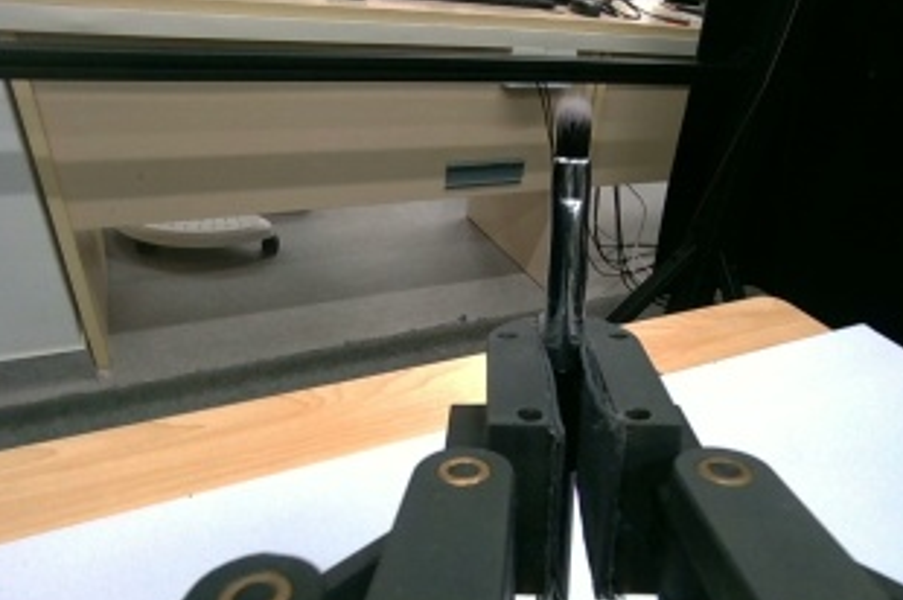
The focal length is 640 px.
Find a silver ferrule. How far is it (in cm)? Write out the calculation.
Location: (572, 167)
Opposite edges: (559, 368), (575, 162)
Size in the image = sqrt((575 - 559)^2 + (368 - 162)^2) = 207 px
True size: about 3.2 cm
Depth = focal length * true size / size in the image = 640 * 3.2 / 207 = 9.9 cm
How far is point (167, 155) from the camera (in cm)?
121.3
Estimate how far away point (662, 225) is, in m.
1.568
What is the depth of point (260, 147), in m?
1.280
